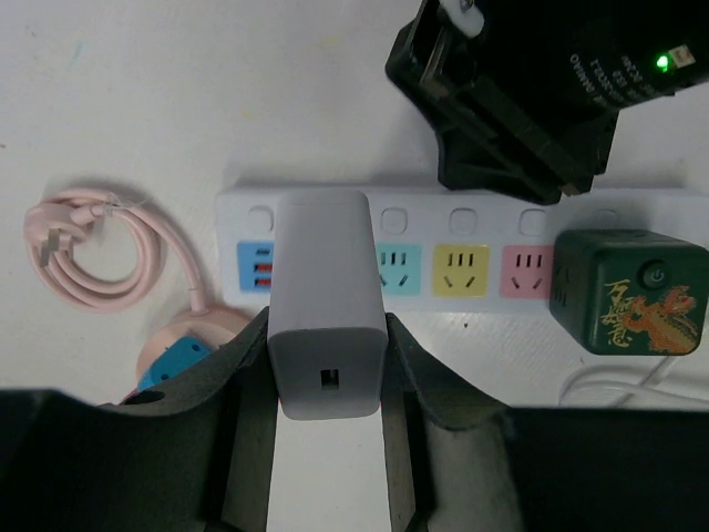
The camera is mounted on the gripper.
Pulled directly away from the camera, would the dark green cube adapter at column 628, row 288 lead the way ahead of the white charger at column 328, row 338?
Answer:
yes
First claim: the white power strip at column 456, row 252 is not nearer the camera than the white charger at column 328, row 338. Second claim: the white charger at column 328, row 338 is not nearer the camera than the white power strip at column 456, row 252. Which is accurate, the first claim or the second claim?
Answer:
the first claim
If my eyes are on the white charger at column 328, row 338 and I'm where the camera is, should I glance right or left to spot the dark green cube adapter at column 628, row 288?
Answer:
right
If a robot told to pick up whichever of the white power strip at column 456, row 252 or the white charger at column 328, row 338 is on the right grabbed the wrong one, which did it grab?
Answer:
the white charger
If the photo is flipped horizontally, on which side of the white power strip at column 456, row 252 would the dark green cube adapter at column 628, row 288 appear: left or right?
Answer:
left
